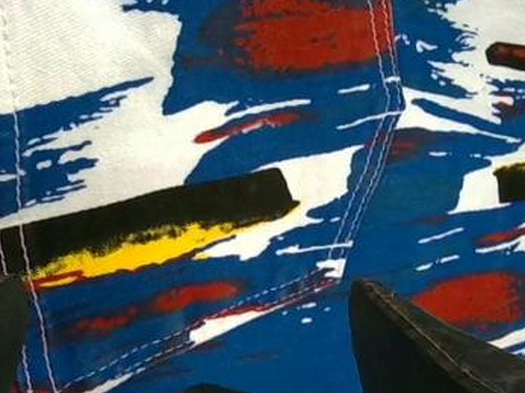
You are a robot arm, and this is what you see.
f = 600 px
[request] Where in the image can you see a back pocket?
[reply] (189, 85)
